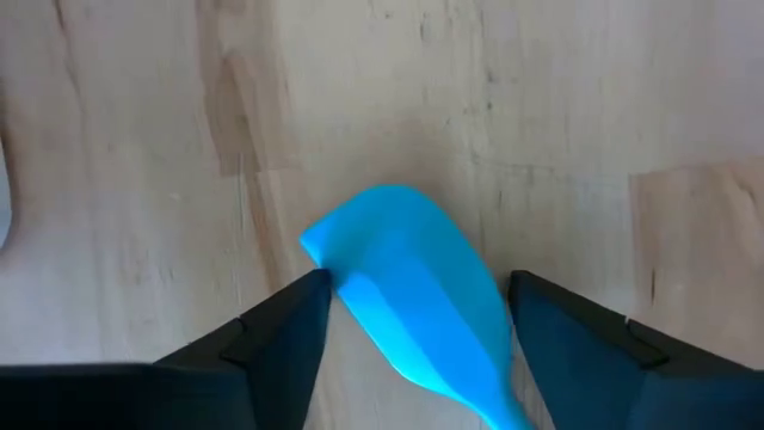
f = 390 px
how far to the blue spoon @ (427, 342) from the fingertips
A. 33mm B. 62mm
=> A
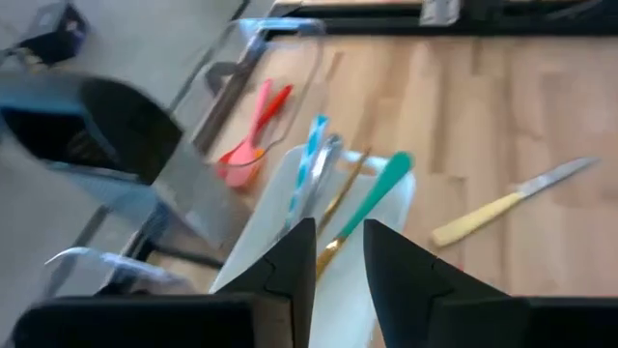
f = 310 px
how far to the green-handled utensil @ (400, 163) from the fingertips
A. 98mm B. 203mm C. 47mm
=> B
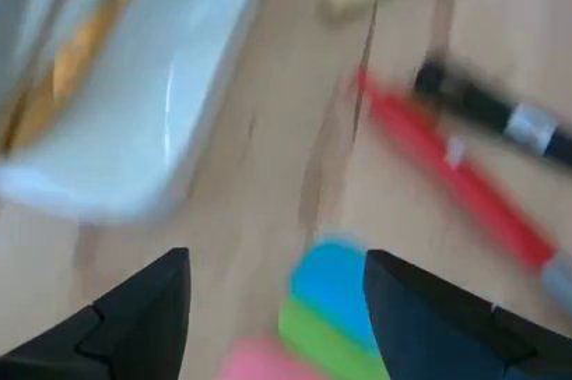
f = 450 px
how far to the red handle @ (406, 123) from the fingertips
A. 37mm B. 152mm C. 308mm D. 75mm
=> B
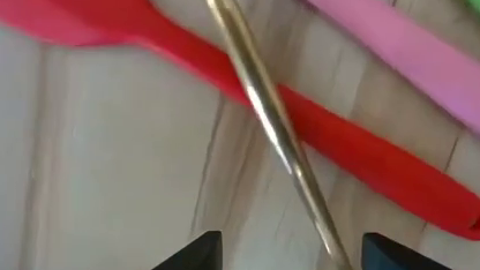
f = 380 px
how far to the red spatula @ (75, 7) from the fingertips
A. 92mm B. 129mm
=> A
